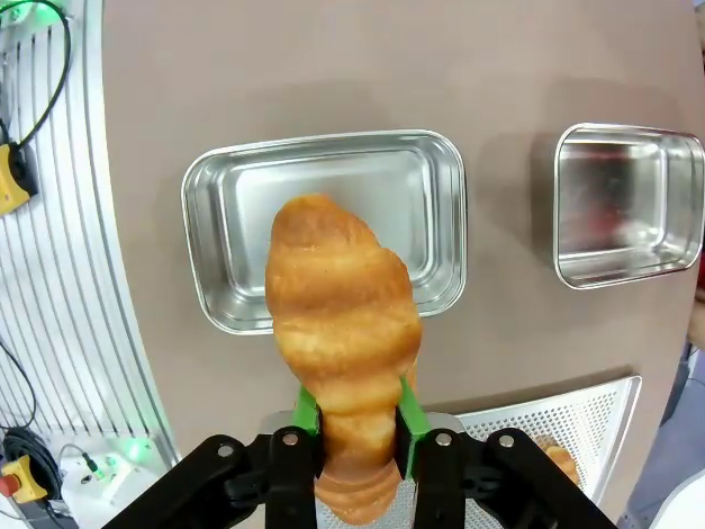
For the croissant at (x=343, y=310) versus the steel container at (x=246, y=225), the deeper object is the steel container.
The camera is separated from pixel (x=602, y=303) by 35.2 centimeters.
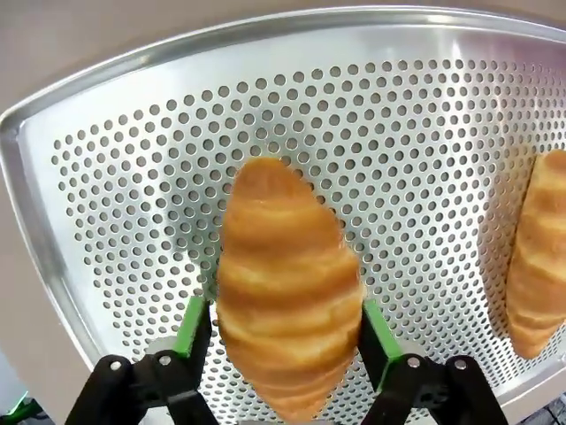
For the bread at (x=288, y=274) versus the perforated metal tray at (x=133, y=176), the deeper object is the perforated metal tray.
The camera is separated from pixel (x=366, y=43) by 12.4 centimeters.
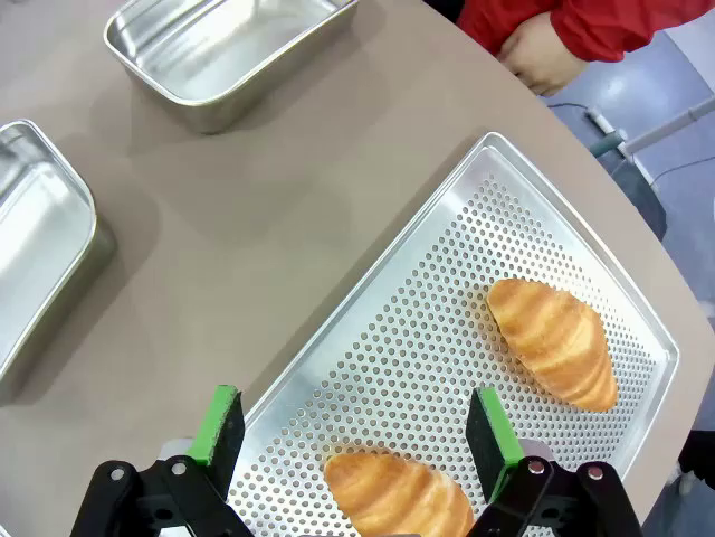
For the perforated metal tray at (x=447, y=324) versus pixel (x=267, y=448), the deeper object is the perforated metal tray at (x=447, y=324).
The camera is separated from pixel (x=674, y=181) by 159.1 centimeters.
